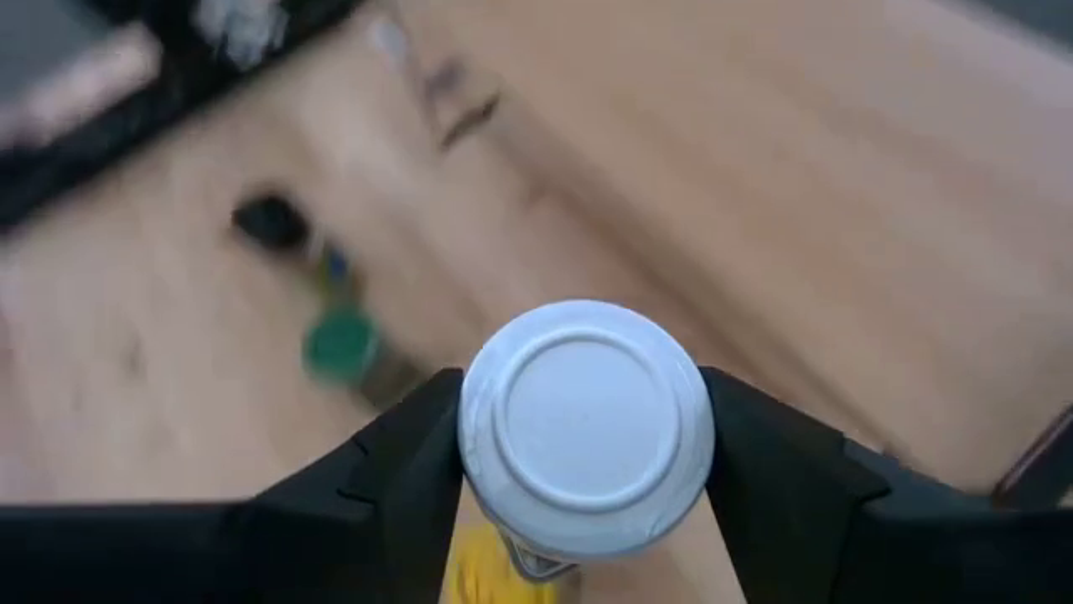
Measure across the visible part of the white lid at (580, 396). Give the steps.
Actual size: about 4.4 cm
Endpoints: (565, 302), (607, 557)
Size in pixels = sqrt((607 - 565)^2 + (557 - 302)^2) = 258 px
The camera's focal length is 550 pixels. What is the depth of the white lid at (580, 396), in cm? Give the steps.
Depth = focal length * actual size / size in pixels = 550 * 4.4 / 258 = 9.4 cm
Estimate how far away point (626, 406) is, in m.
0.092
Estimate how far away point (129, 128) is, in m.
0.532
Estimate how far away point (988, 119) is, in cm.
23.8
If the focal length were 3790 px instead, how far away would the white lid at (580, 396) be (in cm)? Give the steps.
Depth = focal length * actual size / size in pixels = 3790 * 4.4 / 258 = 64.6 cm
